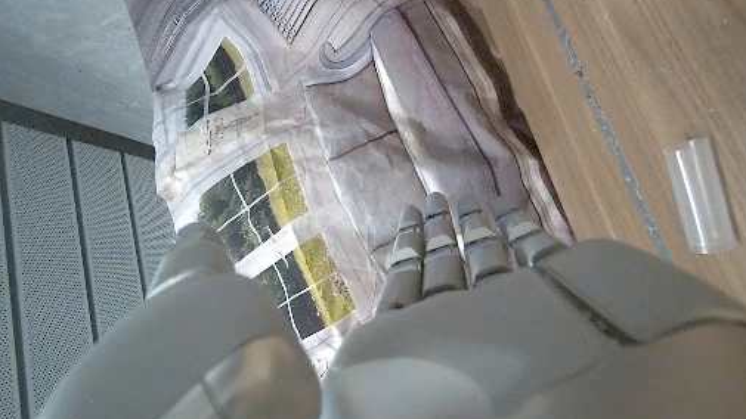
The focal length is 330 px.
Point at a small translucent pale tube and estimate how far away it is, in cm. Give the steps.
Pixel: (700, 195)
Endpoints: (686, 142), (715, 253)
Span in pixels = sqrt((715 - 686)^2 + (253 - 142)^2) = 115 px
Physical span: about 6.6 cm
Depth = focal length * physical span / span in pixels = 330 * 6.6 / 115 = 18.9 cm
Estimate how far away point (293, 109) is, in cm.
68.1
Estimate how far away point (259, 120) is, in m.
0.689
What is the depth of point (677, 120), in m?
0.212
